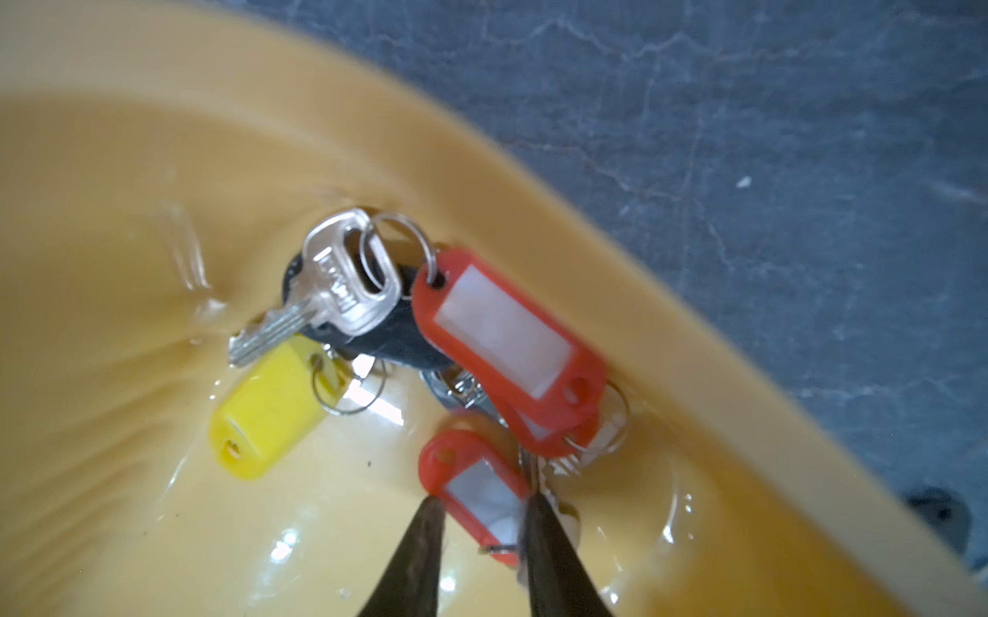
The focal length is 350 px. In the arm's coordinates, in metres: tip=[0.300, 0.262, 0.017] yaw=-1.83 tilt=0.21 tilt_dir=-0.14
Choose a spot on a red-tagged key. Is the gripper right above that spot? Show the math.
Red-tagged key: pixel (464, 472)
Going straight down, the gripper lands at: (485, 503)
Error right in the picture ≈ -0.005 m
Error up in the picture ≈ 0.009 m
Picture right, in the arm's axes = (cos(yaw), sin(yaw)) = (cos(-1.83), sin(-1.83)) = (-0.256, -0.967)
Picture up, in the arm's axes = (-sin(yaw), cos(yaw)) = (0.967, -0.256)
Move = error right × picture right + error up × picture up = -0.005 × (-0.256, -0.967) + 0.009 × (0.967, -0.256) = (0.010, 0.003) m
Target = tip + move = (0.300, 0.262) + (0.010, 0.003) = (0.310, 0.265) m
Distance to move = √(0.010² + 0.003²) = 0.010 m
Lined up (within 0.02 m)? 0.010 < 0.02, so yes
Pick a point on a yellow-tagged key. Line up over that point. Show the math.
Yellow-tagged key: pixel (269, 412)
Going straight down, the gripper lands at: (485, 503)
Error right in the picture ≈ -0.056 m
Error up in the picture ≈ 0.024 m
Picture right, in the arm's axes = (cos(yaw), sin(yaw)) = (cos(-1.83), sin(-1.83)) = (-0.256, -0.967)
Picture up, in the arm's axes = (-sin(yaw), cos(yaw)) = (0.967, -0.256)
Move = error right × picture right + error up × picture up = -0.056 × (-0.256, -0.967) + 0.024 × (0.967, -0.256) = (0.038, 0.048) m
Target = tip + move = (0.300, 0.262) + (0.038, 0.048) = (0.338, 0.310) m
Distance to move = √(0.038² + 0.048²) = 0.061 m
Lined up to begin with (within 0.02 m)? 0.061 ≥ 0.02, so no
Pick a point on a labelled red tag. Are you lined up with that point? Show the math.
Labelled red tag: pixel (530, 363)
Going straight down, the gripper lands at: (485, 503)
Error right in the picture ≈ 0.010 m
Error up in the picture ≈ 0.042 m
Picture right, in the arm's axes = (cos(yaw), sin(yaw)) = (cos(-1.83), sin(-1.83)) = (-0.256, -0.967)
Picture up, in the arm's axes = (-sin(yaw), cos(yaw)) = (0.967, -0.256)
Move = error right × picture right + error up × picture up = 0.010 × (-0.256, -0.967) + 0.042 × (0.967, -0.256) = (0.038, -0.020) m
Target = tip + move = (0.300, 0.262) + (0.038, -0.020) = (0.338, 0.242) m
Distance to move = √(0.038² + (-0.020)²) = 0.043 m
Lined up (within 0.02 m)? 0.043 ≥ 0.02, so no
